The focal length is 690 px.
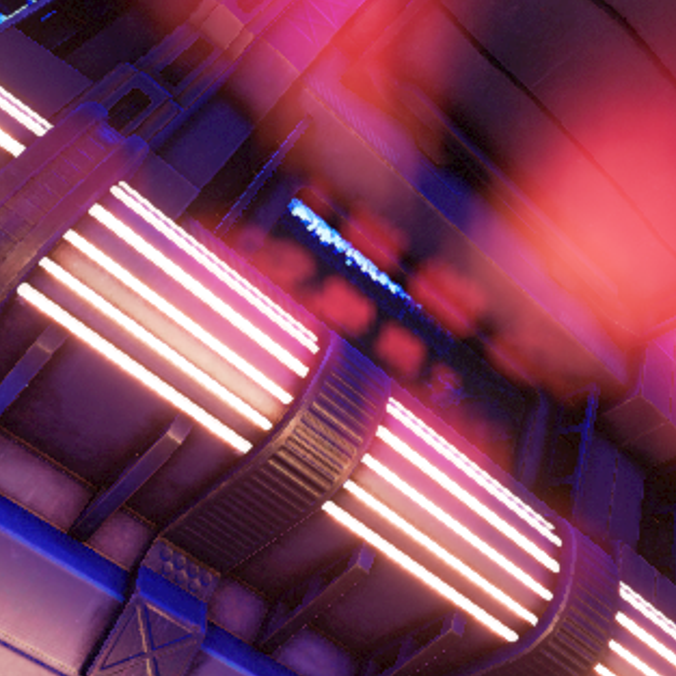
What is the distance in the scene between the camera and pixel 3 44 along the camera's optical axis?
3791 mm

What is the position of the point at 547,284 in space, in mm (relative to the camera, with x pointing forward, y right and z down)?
(6259, 1961, -513)

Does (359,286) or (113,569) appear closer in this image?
(113,569)

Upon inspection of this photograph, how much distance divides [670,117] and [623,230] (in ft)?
3.77

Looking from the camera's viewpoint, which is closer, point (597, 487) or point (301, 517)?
point (301, 517)

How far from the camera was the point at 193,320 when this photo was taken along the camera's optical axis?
10.3 feet

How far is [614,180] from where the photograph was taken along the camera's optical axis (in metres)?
5.80

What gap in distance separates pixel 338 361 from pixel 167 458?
0.90m

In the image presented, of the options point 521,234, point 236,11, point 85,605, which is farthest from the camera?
point 521,234

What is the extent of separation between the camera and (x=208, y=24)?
4.69 metres

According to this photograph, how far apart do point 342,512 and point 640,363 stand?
429 cm

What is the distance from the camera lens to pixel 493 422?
20.6ft

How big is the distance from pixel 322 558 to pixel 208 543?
1.94 feet

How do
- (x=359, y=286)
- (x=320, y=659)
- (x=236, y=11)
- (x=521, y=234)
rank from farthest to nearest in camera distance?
(x=521, y=234) > (x=359, y=286) > (x=236, y=11) > (x=320, y=659)

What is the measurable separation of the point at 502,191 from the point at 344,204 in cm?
141

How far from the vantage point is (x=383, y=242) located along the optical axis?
19.7ft

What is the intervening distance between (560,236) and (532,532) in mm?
3180

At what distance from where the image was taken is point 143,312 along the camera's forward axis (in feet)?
10.0

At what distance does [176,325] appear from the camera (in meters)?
3.11

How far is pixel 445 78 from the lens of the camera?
5652mm

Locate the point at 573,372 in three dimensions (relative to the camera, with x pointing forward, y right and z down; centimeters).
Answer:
(643, 225, 31)

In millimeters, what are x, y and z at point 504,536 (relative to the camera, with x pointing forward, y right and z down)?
(3732, 911, 1062)

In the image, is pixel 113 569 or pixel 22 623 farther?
pixel 113 569
